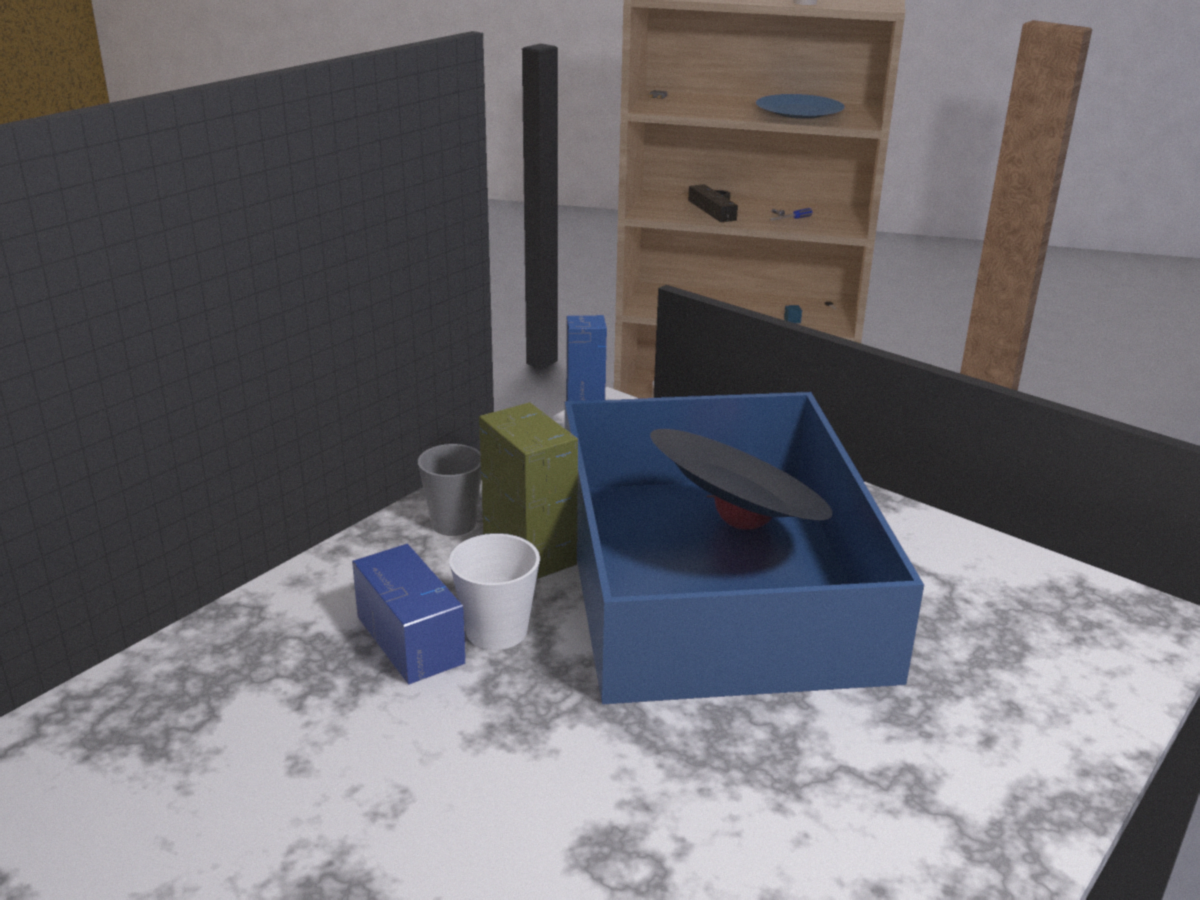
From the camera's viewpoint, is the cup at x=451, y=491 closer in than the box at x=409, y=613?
no
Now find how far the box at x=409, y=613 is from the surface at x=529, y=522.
approx. 0.19 m
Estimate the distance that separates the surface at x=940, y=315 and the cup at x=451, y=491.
approx. 2.84 m
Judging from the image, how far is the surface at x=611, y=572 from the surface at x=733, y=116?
approx. 1.81 m
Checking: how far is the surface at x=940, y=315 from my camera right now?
approx. 3.87 m
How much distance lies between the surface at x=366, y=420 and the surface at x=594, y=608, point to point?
approx. 0.65 m
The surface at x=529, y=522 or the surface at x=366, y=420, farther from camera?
the surface at x=366, y=420
